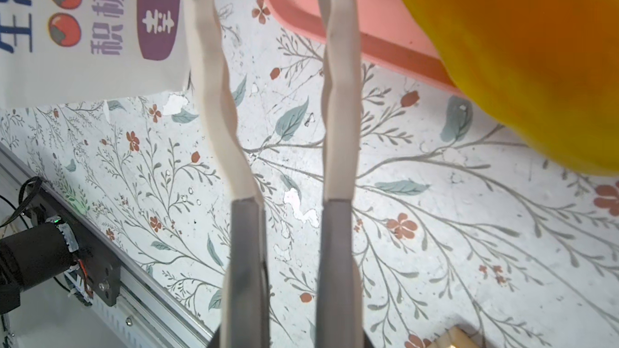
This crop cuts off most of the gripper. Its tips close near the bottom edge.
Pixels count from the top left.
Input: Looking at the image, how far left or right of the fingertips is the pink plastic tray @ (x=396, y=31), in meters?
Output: Seen from the wrist camera, the pink plastic tray @ (x=396, y=31) is offset from the fingertips by 0.053 meters to the right.
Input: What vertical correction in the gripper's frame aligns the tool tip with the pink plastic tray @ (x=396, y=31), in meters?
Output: The up/down move of the end effector in its own frame that lines it up with the pink plastic tray @ (x=396, y=31) is 0.072 meters up.
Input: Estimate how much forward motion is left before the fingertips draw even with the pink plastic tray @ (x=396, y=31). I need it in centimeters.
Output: To be level with the pink plastic tray @ (x=396, y=31), the gripper must still advance 9.8 centimeters.
